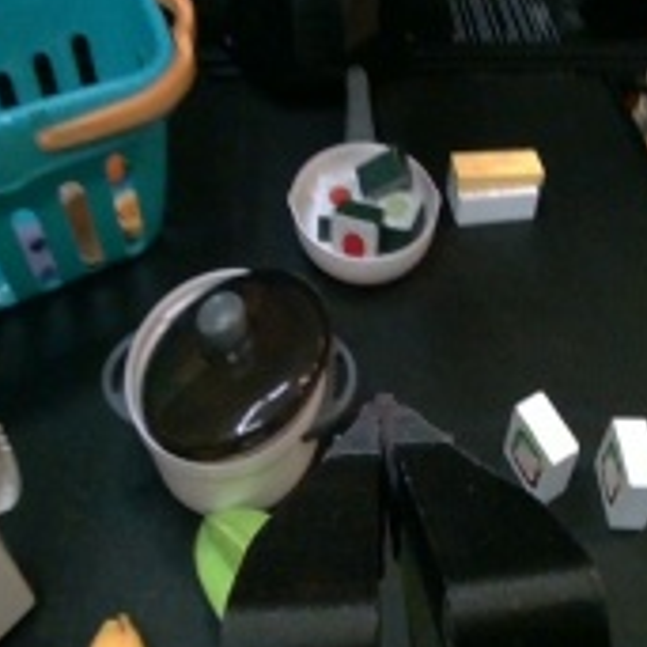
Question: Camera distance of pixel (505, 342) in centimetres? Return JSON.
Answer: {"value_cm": 40.7}

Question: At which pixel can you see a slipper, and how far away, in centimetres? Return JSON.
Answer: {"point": null, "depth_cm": null}

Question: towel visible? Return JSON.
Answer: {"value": false}

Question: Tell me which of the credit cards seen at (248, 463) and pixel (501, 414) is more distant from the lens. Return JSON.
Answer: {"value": null}

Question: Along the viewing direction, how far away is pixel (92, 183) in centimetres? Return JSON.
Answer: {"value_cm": 41.2}

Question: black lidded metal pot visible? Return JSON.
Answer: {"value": true}

